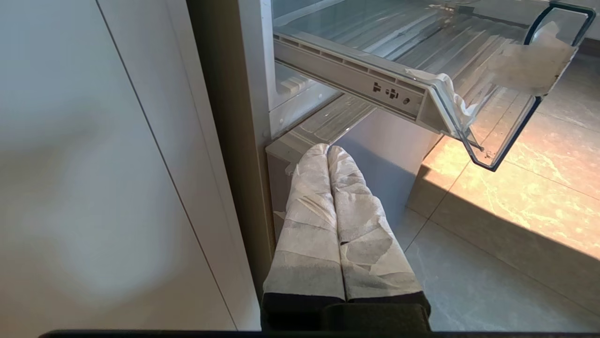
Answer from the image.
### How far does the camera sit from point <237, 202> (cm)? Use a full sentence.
Point <237, 202> lies at roughly 50.3 cm from the camera.

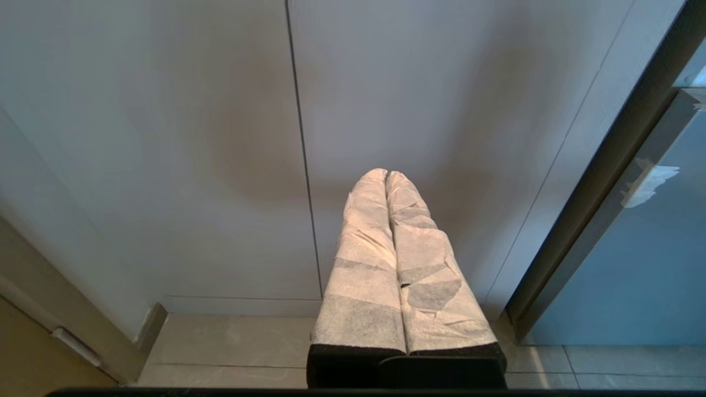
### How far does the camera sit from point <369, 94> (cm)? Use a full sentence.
Point <369, 94> lies at roughly 57.7 cm from the camera.

